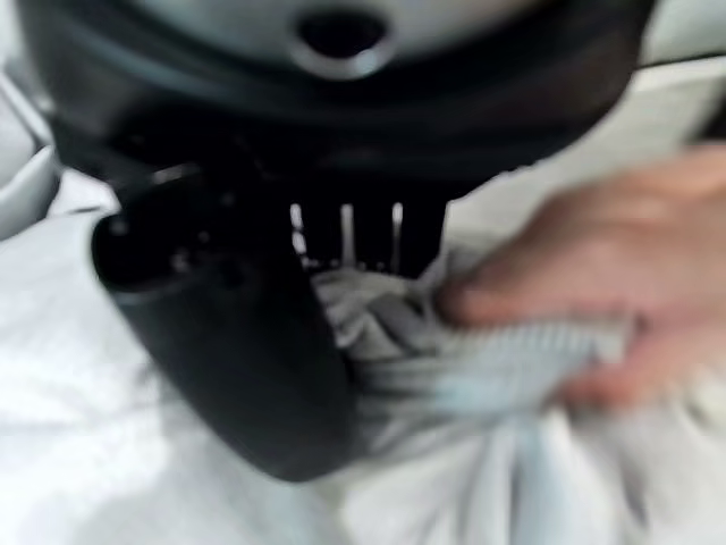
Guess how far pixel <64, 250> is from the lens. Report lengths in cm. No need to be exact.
That's 19 cm.
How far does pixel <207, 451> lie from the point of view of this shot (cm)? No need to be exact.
It's about 13 cm away.
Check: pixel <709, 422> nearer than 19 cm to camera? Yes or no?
Yes.
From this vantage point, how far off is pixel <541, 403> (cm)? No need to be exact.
Its depth is about 11 cm.
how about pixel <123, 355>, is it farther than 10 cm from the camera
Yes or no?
Yes.
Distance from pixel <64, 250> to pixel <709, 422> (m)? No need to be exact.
I'd say 0.31 m.
